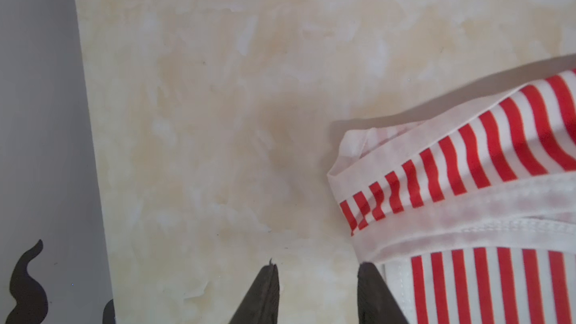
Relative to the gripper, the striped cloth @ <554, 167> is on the right.
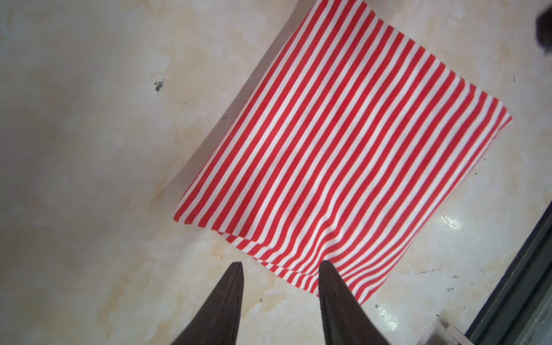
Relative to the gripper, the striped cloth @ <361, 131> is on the right.
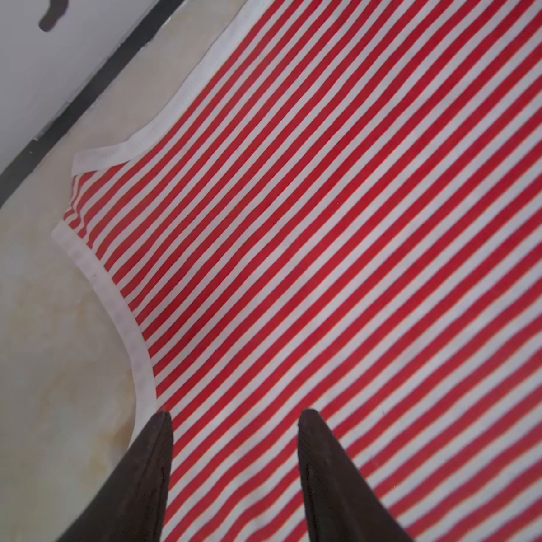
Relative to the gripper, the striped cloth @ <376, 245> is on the right.
